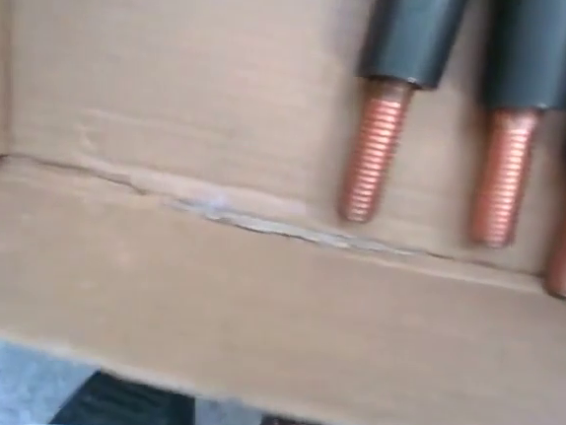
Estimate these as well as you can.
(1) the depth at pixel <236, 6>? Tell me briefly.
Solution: Looks like 9.6 centimetres.
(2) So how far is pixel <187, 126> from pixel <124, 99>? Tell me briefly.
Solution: Close to 1.6 centimetres.
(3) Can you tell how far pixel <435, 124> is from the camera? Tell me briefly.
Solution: Depth: 9.8 centimetres.
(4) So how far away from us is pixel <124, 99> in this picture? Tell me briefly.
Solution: Maybe 10.4 centimetres.
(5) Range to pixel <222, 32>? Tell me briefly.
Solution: Close to 9.8 centimetres.
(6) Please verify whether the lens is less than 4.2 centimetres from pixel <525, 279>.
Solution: no
